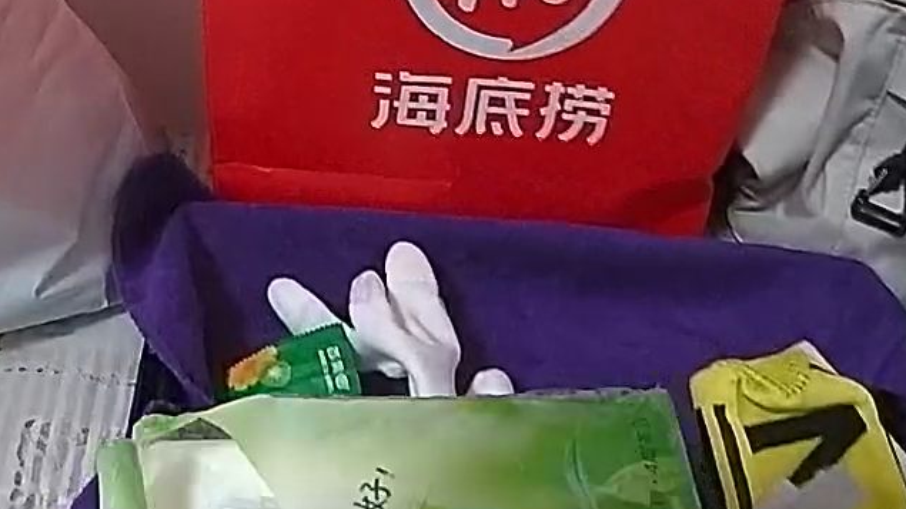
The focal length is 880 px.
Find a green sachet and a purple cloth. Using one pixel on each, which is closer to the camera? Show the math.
Green sachet: pixel (310, 367), depth: about 31.7 cm
Purple cloth: pixel (574, 281), depth: about 38.1 cm
Depths: 31.7 < 38.1
Closer: green sachet
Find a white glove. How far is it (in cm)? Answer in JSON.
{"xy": [417, 317], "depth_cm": 33.1}
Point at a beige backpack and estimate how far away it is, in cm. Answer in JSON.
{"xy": [873, 110], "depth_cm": 36.4}
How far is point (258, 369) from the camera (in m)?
0.319
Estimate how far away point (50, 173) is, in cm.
30.0
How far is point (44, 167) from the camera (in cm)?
29.6
